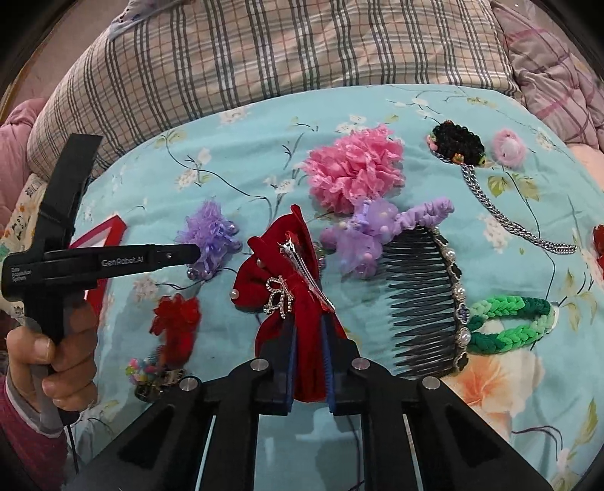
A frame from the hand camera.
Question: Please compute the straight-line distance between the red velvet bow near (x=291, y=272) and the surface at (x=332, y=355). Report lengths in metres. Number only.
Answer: 0.065

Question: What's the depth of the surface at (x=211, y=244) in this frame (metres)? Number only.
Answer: 0.203

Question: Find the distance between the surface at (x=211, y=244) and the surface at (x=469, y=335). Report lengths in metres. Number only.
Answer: 0.214

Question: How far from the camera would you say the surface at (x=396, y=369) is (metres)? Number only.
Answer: 0.113

